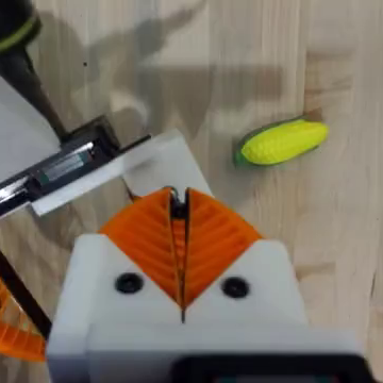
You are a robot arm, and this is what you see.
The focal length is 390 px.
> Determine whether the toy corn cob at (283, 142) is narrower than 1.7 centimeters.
no
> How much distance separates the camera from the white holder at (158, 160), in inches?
The white holder at (158, 160) sits about 8.3 inches away.
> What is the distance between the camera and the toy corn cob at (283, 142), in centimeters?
Depth: 35.9 centimeters.
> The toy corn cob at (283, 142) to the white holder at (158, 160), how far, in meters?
About 0.187 meters, straight-line.
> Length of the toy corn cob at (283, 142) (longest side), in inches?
Roughly 3.6 inches.
